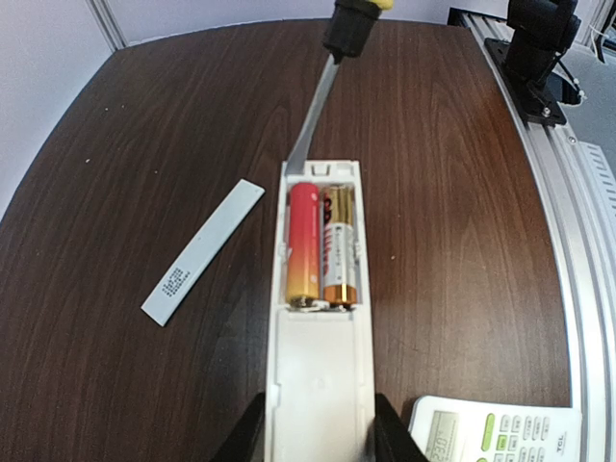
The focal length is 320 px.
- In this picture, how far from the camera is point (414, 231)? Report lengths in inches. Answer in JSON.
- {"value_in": 10.4}
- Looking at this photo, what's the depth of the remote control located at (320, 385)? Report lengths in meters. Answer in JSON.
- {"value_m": 0.079}
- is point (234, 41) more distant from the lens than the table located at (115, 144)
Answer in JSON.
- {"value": true}
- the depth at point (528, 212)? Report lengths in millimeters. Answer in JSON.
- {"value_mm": 262}
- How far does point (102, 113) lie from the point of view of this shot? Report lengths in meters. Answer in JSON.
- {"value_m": 0.406}
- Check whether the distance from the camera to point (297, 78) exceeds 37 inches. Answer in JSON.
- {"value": false}
